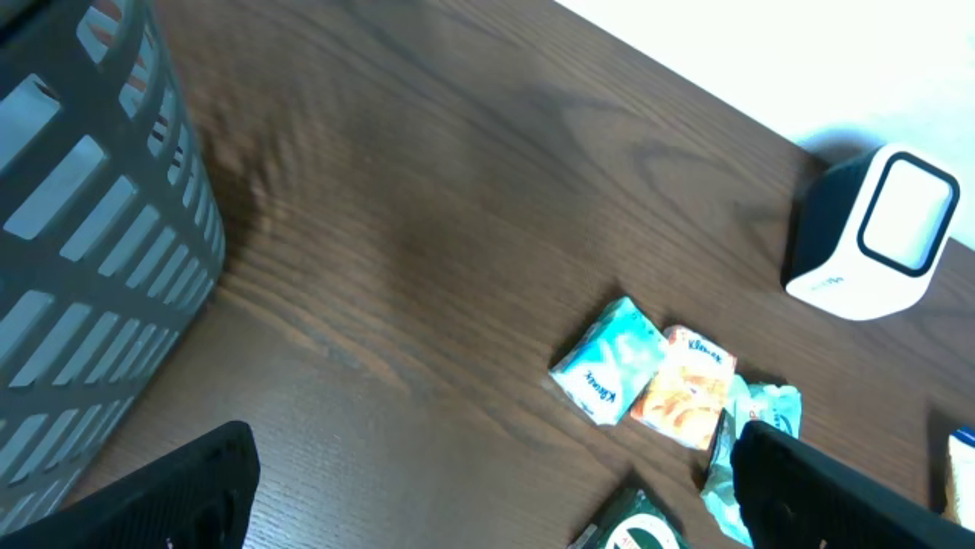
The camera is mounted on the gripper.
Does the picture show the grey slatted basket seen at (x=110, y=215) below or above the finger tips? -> Above
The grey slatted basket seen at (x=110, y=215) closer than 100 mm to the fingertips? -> Nope
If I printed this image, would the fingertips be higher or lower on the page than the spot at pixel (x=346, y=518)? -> Higher
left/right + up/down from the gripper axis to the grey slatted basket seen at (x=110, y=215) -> Left 120 mm; up 21 mm
